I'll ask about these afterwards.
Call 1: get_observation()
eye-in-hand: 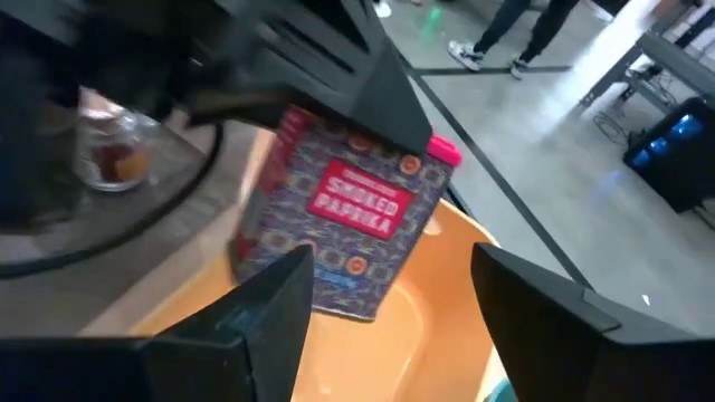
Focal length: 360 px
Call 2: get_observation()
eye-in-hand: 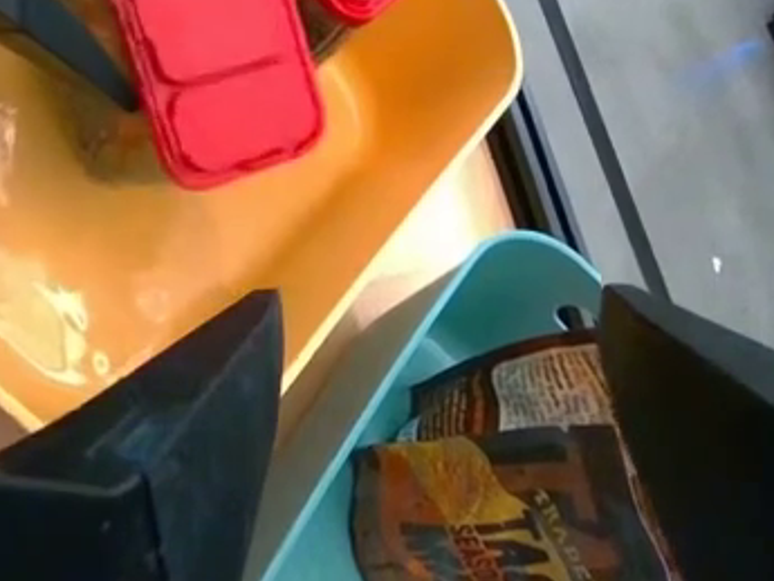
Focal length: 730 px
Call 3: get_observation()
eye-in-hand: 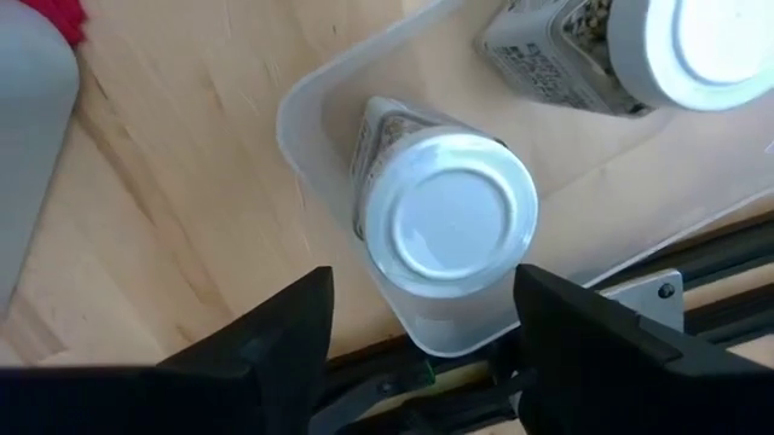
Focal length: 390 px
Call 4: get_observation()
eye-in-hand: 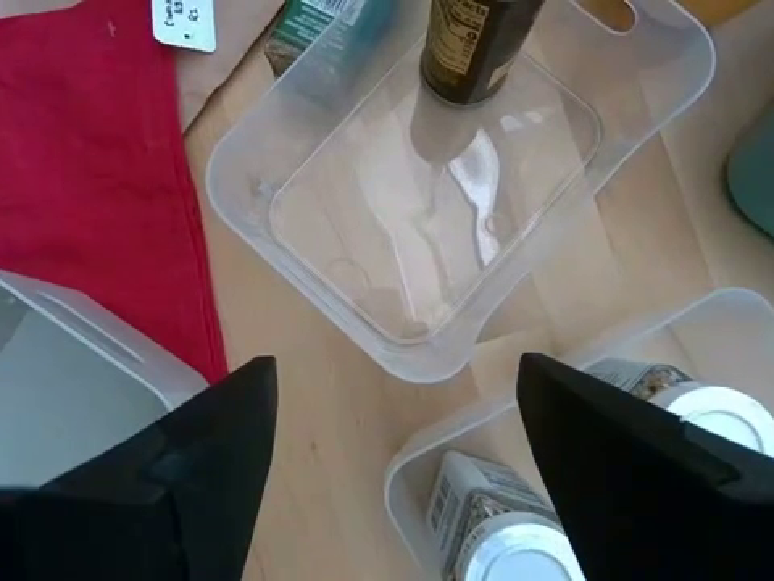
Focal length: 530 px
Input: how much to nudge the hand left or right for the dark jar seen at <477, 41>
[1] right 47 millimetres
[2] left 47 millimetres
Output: [1]
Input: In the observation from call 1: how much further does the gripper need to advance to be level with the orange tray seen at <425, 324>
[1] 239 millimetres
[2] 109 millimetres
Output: [2]
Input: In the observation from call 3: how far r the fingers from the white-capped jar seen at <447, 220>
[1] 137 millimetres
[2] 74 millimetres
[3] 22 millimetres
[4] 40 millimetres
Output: [3]
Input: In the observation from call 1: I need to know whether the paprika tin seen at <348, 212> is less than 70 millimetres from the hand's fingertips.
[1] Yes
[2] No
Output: [1]
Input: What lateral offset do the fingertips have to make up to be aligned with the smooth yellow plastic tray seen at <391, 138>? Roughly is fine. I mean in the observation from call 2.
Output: left 2 millimetres
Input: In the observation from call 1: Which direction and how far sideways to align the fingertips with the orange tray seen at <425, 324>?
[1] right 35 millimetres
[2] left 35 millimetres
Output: [1]
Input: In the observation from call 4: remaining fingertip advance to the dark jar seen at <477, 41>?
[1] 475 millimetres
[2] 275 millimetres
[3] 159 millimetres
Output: [3]
